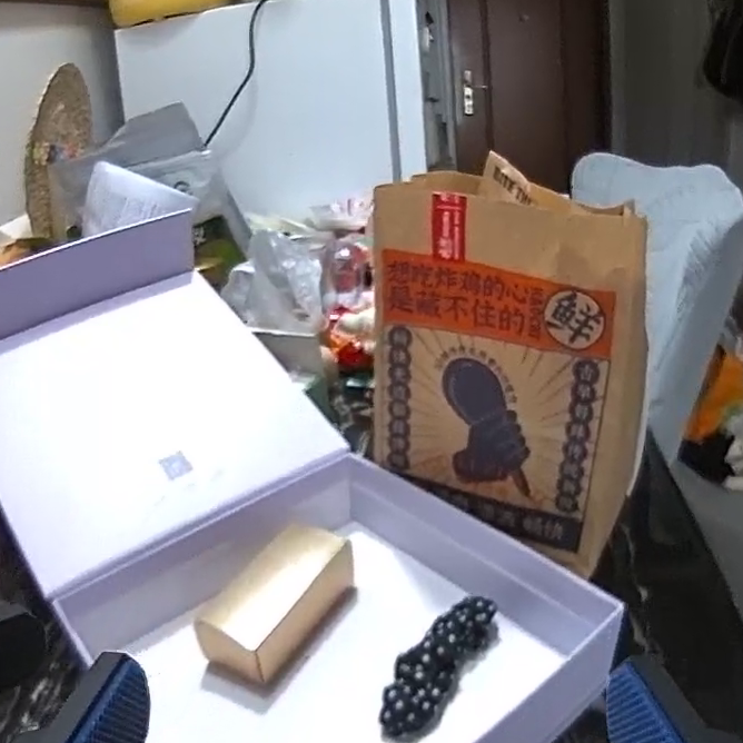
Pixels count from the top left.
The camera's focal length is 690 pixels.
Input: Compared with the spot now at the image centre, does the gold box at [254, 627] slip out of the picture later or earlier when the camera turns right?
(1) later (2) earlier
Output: (2)
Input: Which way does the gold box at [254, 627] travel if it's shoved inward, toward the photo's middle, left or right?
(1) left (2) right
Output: (2)
